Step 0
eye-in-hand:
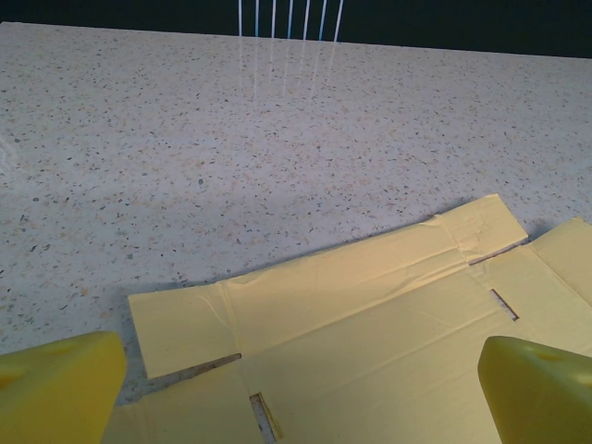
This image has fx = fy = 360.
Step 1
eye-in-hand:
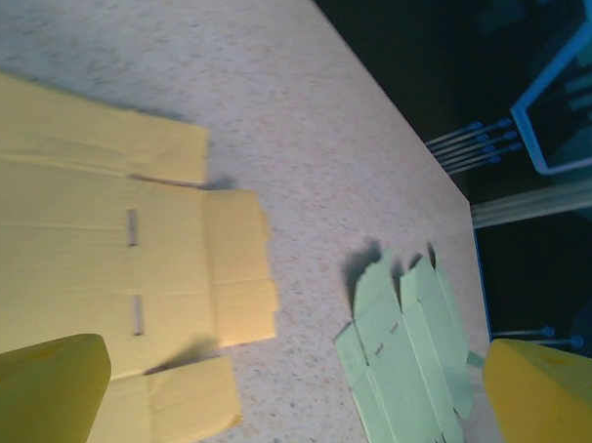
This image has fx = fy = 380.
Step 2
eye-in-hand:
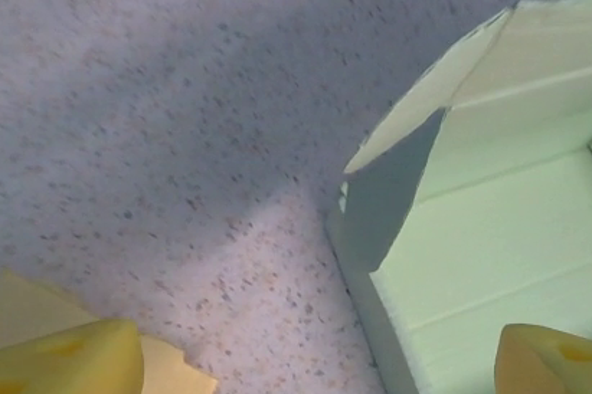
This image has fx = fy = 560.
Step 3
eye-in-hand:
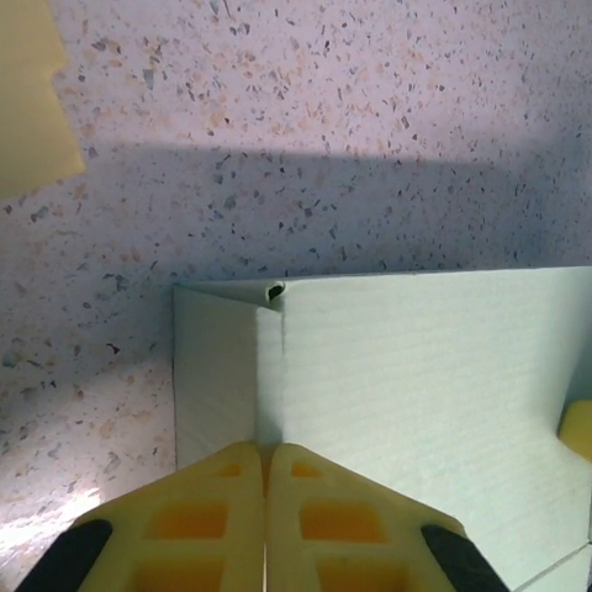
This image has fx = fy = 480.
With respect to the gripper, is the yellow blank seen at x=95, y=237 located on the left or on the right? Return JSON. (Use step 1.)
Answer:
{"value": "left"}
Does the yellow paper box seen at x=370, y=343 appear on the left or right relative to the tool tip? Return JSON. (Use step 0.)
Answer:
{"value": "right"}
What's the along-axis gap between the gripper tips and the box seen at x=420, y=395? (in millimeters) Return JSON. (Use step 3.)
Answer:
{"value_mm": 25}
